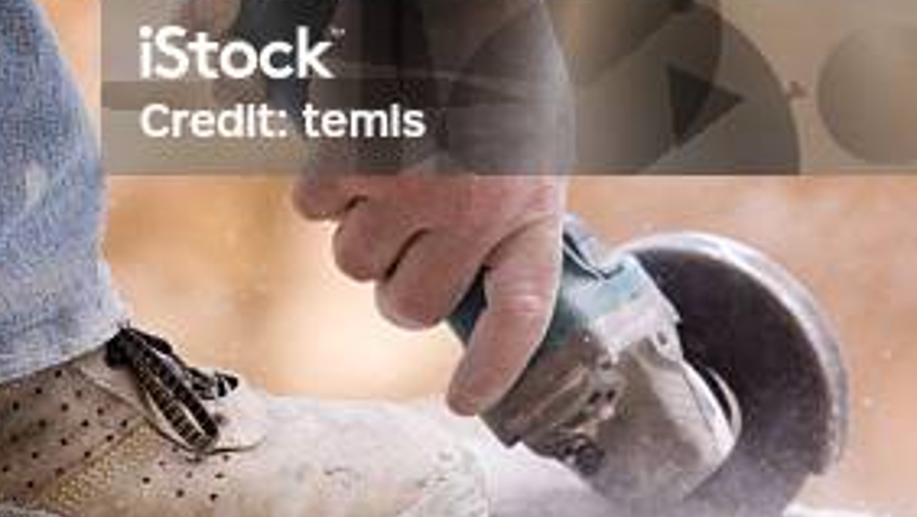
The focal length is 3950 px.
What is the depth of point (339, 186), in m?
1.39
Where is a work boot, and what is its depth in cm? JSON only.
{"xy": [89, 499], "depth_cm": 132.0}
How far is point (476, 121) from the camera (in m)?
1.36
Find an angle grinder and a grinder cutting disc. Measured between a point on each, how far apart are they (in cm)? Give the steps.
Angle grinder: at (622, 320), depth ~ 156.0 cm
Grinder cutting disc: at (756, 365), depth ~ 166.7 cm
Gap in the image plane ~ 7.5 cm
Depth gap = 166.7 - 156.0 = 10.7 cm
Straight-line distance = sqrt(gap in the image plane**2 + depth gap**2) = sqrt(7.5**2 + 10.7**2) = 13.1 cm
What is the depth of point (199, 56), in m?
1.51
